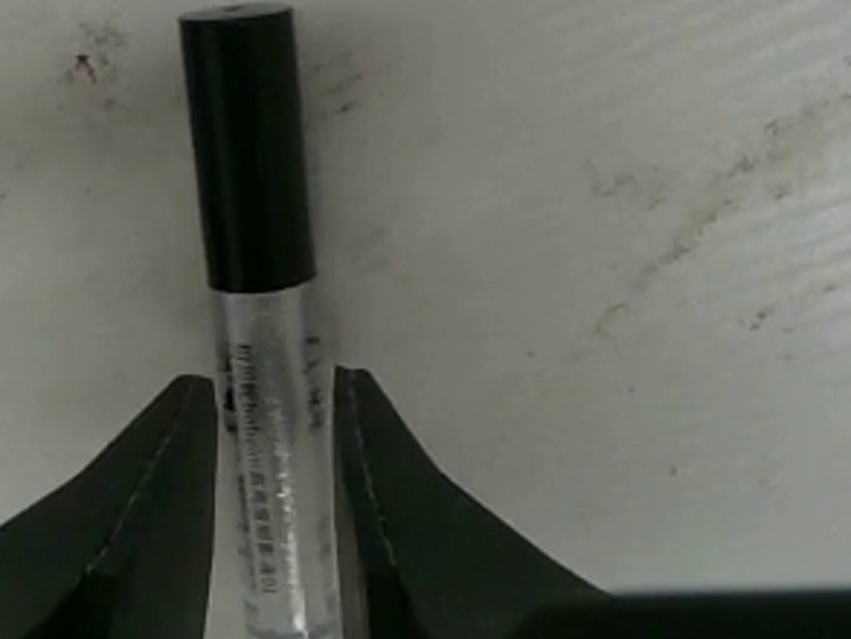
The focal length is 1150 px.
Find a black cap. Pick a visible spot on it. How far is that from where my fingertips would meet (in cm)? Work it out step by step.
Where the fingertips would meet: pixel (273, 398), depth ≈ 14.9 cm
Black cap: pixel (239, 50), depth ≈ 13.0 cm
Forward = object depth - fingertip depth = 13.0 - 14.9 = -1.9 cm
Right of the fingertips ≈ -0.3 cm
Down from the fingertips ≈ -4.2 cm
Straight-line distance = √(forward² + right² + down²) = √((-1.9)² + (-0.3)² + (-4.2)²) = 4.6 cm
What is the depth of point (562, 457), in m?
0.16
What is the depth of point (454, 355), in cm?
15.4
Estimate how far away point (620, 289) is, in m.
0.15
